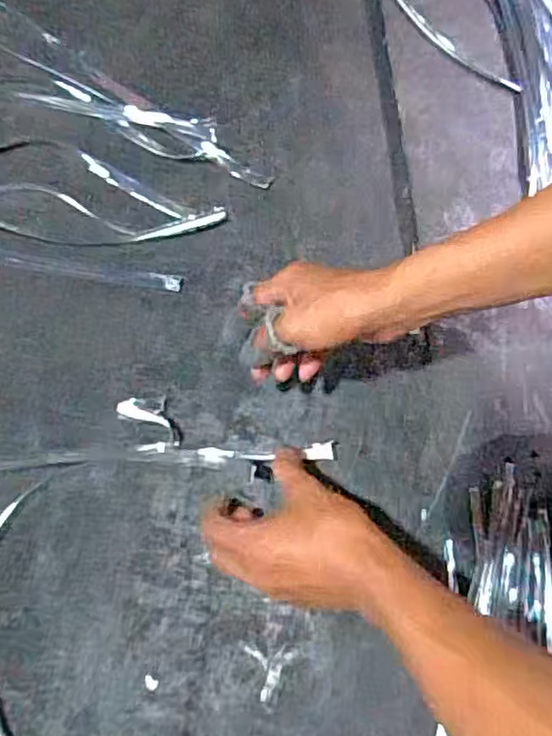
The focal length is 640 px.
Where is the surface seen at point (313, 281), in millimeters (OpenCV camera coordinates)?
(28, -66, 460)

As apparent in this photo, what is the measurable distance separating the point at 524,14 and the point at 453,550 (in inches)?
22.65

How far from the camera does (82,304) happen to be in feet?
2.18

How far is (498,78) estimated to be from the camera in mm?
659

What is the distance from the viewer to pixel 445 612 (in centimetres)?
37.3

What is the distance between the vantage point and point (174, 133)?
0.68 m

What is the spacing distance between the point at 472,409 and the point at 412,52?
0.40 m

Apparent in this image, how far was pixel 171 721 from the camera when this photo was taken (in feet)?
1.80

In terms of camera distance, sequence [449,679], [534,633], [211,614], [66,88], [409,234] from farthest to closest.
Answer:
[66,88] → [409,234] → [211,614] → [534,633] → [449,679]

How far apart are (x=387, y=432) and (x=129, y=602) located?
26.0 centimetres

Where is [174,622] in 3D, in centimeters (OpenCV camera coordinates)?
(-8.0, 19.8, 56.6)

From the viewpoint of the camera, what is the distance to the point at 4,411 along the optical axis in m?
0.65

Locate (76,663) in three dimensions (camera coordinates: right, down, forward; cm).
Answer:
(-15.8, 22.9, 56.9)

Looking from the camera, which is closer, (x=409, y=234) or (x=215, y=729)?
(x=215, y=729)

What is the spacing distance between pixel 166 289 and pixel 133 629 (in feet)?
0.99

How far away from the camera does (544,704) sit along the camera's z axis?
0.997 feet

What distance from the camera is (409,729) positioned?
0.53 meters

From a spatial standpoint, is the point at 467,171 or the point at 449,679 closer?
the point at 449,679

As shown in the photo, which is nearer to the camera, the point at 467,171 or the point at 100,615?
the point at 100,615

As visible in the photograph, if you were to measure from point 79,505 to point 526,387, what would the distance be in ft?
1.38

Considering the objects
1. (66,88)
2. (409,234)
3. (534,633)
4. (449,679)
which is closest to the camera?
(449,679)

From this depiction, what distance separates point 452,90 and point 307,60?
0.541 ft

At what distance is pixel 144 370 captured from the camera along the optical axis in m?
0.64
